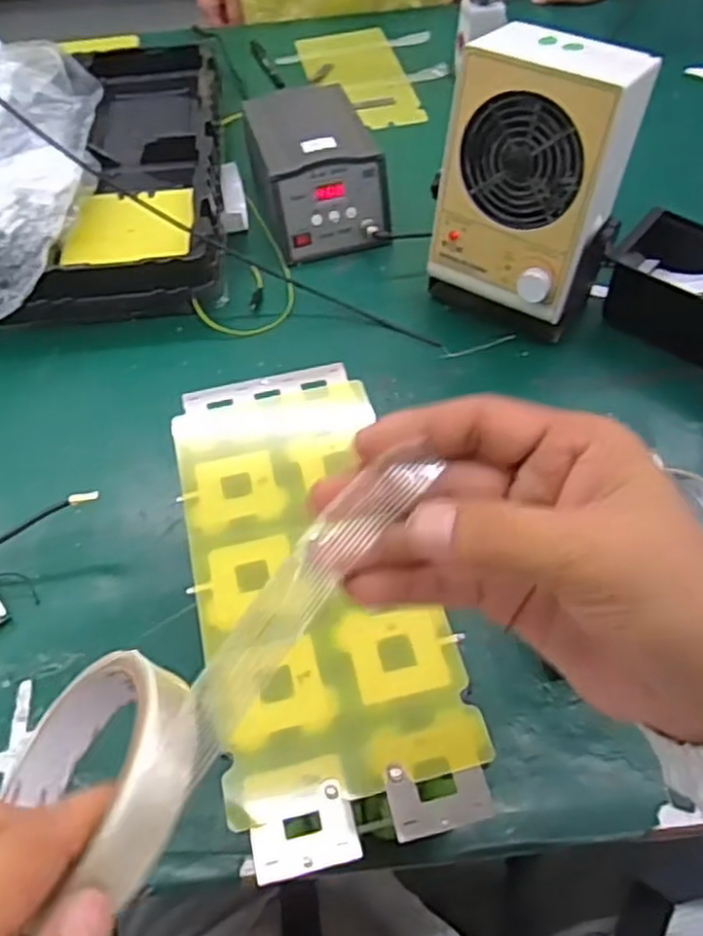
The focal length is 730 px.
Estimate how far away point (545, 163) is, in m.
0.62
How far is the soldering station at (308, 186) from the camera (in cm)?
85.0
